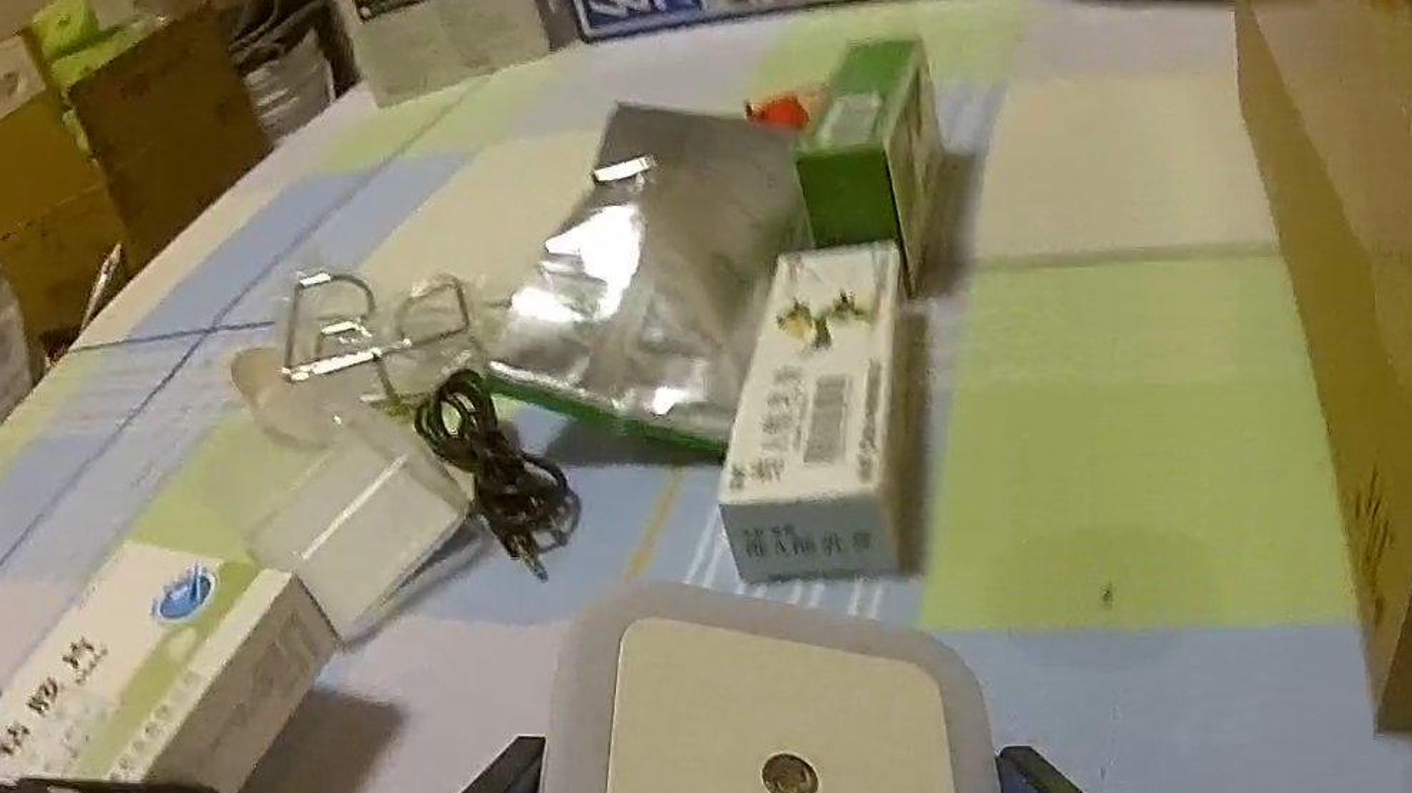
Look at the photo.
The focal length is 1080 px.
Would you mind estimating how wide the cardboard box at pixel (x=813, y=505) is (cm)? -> 4.1
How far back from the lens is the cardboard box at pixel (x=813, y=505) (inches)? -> 9.7
